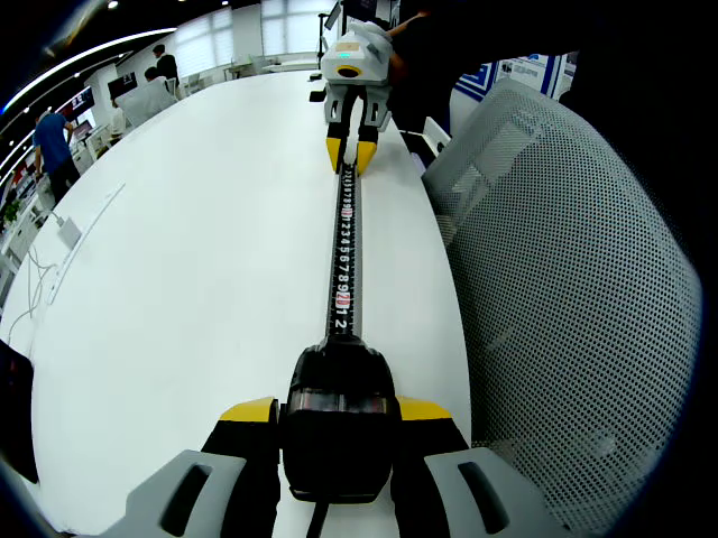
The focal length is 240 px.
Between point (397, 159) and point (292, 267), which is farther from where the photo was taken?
point (397, 159)

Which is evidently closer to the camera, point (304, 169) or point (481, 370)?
point (481, 370)

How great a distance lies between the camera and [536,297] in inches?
5.88

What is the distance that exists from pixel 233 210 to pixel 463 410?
0.308 m

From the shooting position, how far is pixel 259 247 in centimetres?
22.2

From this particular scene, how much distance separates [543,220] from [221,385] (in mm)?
298

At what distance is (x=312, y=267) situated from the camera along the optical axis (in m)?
0.211

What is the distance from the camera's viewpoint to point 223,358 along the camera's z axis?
16.2cm

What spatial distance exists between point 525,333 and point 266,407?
19.2 cm

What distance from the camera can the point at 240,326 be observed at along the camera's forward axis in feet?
0.582

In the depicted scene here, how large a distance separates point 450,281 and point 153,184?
49.6 centimetres

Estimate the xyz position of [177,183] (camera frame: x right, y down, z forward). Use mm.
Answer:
(-277, -164, 293)

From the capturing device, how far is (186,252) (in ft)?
0.709

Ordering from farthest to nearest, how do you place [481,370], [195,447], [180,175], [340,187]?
1. [180,175]
2. [340,187]
3. [481,370]
4. [195,447]

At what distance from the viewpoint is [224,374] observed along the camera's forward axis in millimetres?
155

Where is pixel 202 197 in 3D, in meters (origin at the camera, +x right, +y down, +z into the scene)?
(-0.197, -0.117, 0.267)

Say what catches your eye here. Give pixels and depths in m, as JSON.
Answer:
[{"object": "tape measure case", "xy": [340, 417], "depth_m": 0.075}]

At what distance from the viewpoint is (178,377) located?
0.489 feet
